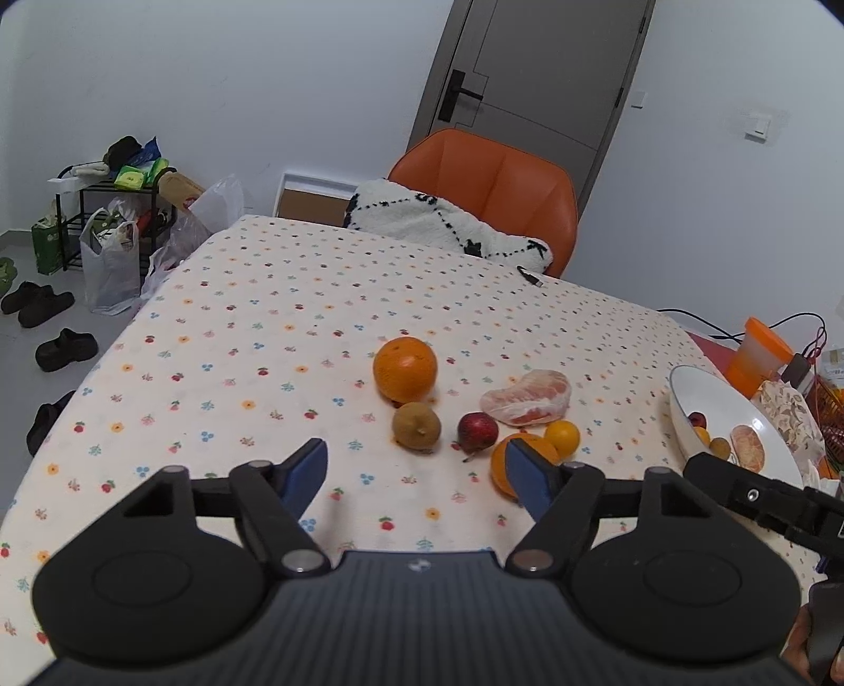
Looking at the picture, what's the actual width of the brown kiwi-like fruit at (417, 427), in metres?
Probably around 0.027 m.
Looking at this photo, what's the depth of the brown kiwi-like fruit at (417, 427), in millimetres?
Approximately 209 mm.
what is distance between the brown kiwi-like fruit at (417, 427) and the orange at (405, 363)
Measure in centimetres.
Looks like 4.2 cm.
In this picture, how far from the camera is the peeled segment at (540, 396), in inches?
Roughly 10.5 in.
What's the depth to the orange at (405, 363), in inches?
I'd say 9.2 in.
